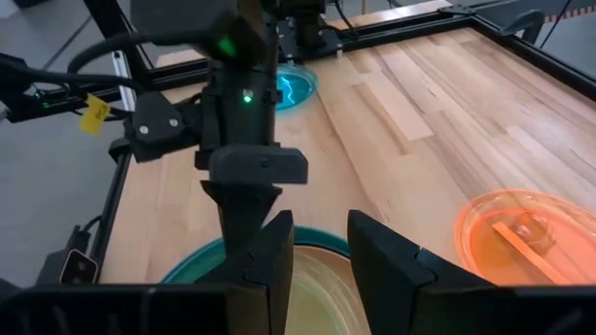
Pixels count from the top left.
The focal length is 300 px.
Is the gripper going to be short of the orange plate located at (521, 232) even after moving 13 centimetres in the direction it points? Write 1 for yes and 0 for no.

1

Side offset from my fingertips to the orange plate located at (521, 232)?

23.5 centimetres right.

